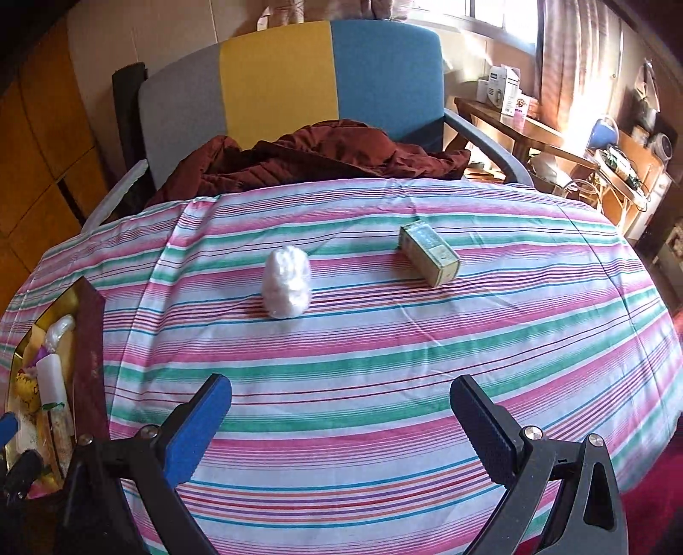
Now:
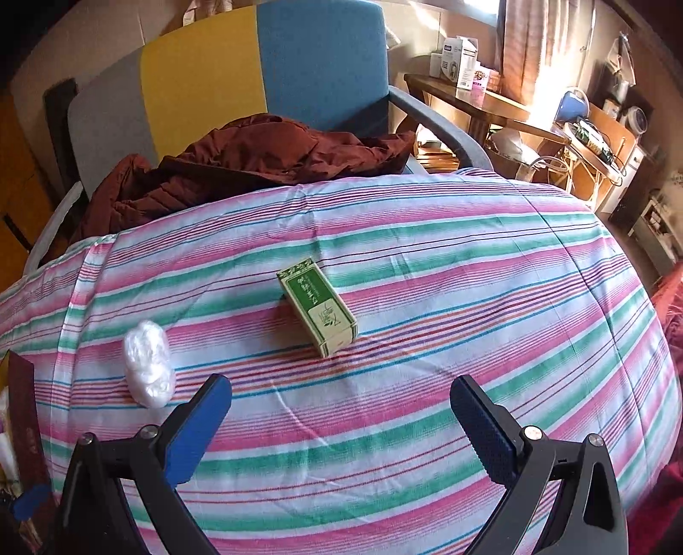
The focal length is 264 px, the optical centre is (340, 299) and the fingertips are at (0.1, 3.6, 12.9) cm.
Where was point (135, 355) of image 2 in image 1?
[284, 267]
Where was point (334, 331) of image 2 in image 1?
[447, 263]
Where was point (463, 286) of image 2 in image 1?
[519, 257]
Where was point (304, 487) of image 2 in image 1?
[426, 378]
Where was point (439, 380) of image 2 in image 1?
[510, 310]
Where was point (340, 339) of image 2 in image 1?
[449, 271]
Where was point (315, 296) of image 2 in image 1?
[431, 241]
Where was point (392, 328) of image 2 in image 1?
[476, 275]
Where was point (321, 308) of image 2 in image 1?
[437, 249]
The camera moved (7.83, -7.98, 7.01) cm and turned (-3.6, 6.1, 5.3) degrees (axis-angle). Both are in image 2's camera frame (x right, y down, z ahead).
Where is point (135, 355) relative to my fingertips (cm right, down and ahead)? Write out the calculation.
Match in image 1: (284, 267)
Lens distortion: too large to triangulate
Estimated depth ≈ 15.2 cm
Right of the camera ≈ -15.5 cm
Down from the camera ≈ 4.3 cm
Offset = (right, down, depth) - fingertips = (-15.5, 4.3, 15.2) - (0.1, 3.6, 12.9) = (-15.6, 0.7, 2.3) cm
Would the fingertips close on that exact spot? no
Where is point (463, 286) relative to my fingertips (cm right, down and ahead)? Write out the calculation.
Match in image 1: (519, 257)
Lens distortion: too large to triangulate
Estimated depth ≈ 22.6 cm
Right of the camera ≈ 11.5 cm
Down from the camera ≈ -1.2 cm
Offset = (right, down, depth) - fingertips = (11.5, -1.2, 22.6) - (0.1, 3.6, 12.9) = (11.4, -4.8, 9.7) cm
Would the fingertips close on that exact spot? no
